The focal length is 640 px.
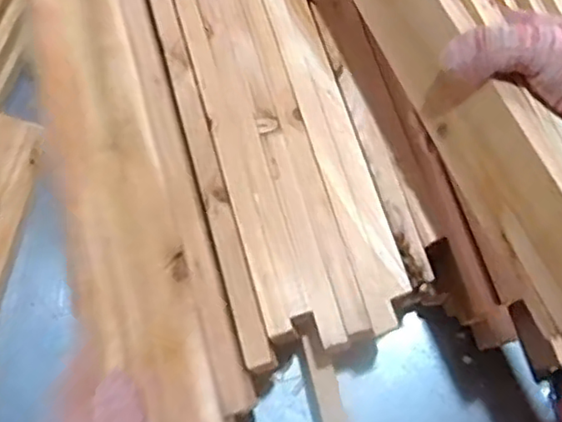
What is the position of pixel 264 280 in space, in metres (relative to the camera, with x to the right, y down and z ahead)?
(-0.012, 0.050, 0.495)

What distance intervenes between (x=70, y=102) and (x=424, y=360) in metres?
0.387

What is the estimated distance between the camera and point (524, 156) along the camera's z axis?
370 millimetres

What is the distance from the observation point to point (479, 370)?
0.610m

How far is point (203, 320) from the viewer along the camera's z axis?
488mm

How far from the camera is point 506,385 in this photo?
23.78 inches

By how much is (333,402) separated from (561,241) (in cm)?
25.5

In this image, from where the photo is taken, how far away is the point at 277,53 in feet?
1.797

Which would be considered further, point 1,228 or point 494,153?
point 1,228

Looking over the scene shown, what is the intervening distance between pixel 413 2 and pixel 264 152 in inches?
6.95

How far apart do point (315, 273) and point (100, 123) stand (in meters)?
0.200

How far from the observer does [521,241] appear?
39.0 centimetres

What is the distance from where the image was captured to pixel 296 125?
529 mm

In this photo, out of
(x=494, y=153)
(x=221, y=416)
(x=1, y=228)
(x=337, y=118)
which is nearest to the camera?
(x=494, y=153)

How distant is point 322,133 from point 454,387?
26.4 cm

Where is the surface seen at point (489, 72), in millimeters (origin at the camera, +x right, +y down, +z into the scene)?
(125, -83, 371)

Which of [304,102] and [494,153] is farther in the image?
[304,102]

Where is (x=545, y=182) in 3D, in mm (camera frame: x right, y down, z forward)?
(152, -17, 364)

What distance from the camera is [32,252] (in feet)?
2.120

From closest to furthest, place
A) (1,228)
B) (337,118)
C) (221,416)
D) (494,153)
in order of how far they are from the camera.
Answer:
1. (494,153)
2. (221,416)
3. (337,118)
4. (1,228)

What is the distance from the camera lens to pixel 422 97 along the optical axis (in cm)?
42.5

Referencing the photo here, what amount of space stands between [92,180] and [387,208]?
22.5cm

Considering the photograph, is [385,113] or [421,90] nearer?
[421,90]
